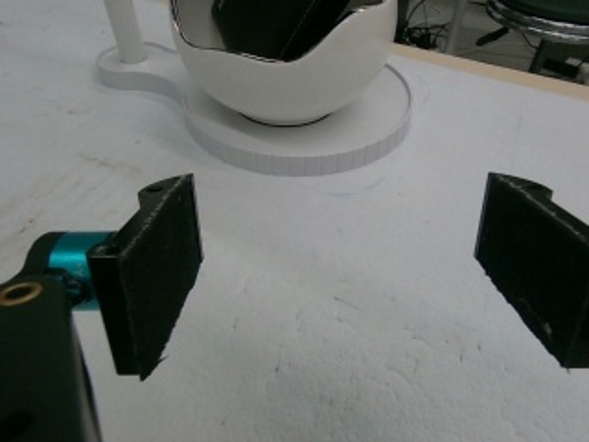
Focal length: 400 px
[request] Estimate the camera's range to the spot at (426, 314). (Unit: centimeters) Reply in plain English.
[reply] Somewhere near 18.0 centimetres.
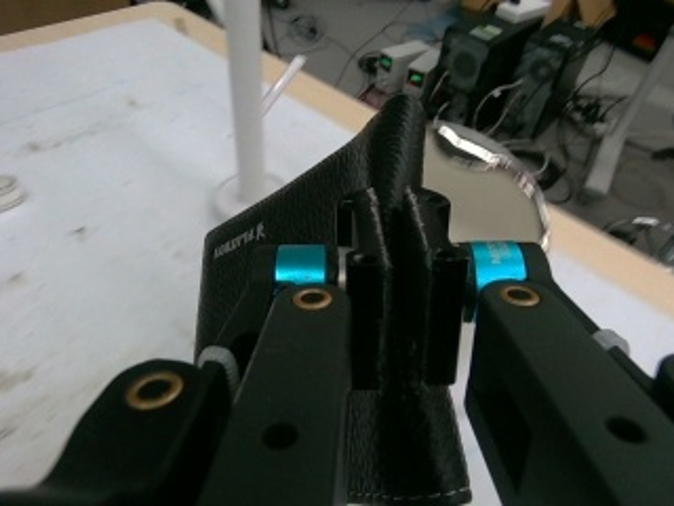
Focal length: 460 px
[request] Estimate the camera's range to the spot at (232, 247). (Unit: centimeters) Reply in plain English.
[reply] Somewhere near 16.8 centimetres.
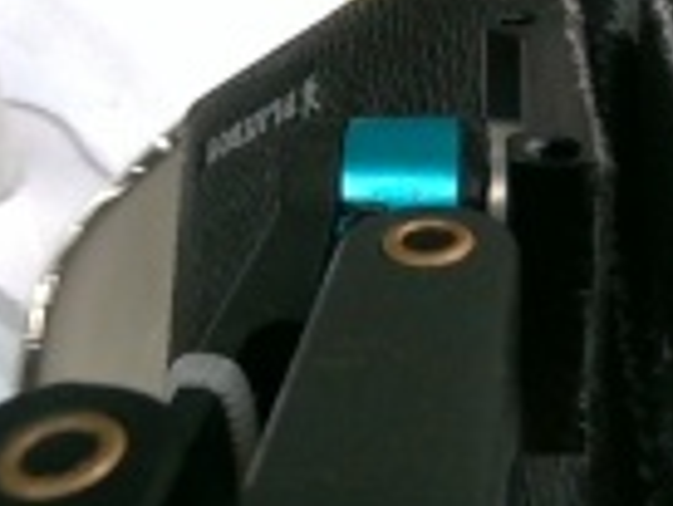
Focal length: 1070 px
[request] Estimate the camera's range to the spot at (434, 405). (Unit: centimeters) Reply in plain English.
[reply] Somewhere near 6.2 centimetres.
